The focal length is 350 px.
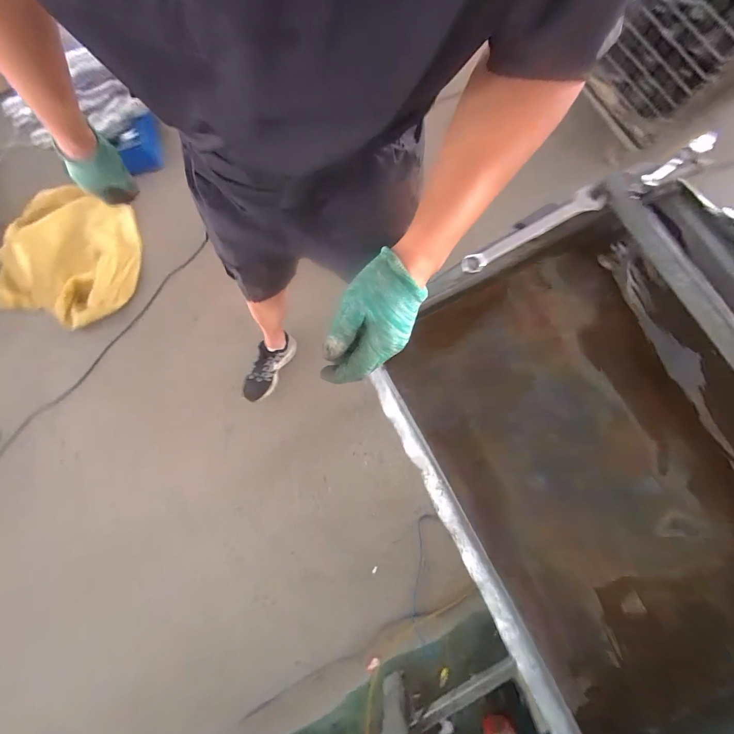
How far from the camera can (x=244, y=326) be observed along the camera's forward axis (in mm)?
1516

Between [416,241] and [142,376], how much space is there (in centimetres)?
150.4

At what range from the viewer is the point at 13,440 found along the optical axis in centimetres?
143.5

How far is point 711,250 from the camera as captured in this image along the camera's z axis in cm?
55.7

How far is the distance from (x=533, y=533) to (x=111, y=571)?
5.194 feet

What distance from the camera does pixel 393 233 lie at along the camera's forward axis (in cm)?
49.5

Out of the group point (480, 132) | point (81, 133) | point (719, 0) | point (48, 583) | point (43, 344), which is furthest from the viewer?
point (43, 344)

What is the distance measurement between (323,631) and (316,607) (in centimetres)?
7.2

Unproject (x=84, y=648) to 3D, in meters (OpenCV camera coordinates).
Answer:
(-1.081, 1.077, 1.342)

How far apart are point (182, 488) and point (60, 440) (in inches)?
20.55

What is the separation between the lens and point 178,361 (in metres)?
1.487

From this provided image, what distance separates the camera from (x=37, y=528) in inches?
53.17

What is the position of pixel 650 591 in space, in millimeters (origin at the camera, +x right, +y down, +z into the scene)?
(537, 426, 664)

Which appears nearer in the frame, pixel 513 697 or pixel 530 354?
pixel 530 354

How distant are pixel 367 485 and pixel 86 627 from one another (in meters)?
1.228

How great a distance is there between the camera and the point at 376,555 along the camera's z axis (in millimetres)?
1219

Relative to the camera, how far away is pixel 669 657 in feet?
1.985

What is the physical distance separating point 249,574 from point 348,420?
2.141 ft

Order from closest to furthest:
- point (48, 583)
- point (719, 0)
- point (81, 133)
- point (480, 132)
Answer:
point (480, 132), point (81, 133), point (719, 0), point (48, 583)

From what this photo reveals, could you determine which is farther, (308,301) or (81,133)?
(308,301)

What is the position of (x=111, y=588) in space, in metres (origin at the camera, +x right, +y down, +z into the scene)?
(-0.987, 0.853, 1.351)

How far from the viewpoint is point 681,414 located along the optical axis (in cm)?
63.1

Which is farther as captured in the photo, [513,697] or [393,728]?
[513,697]
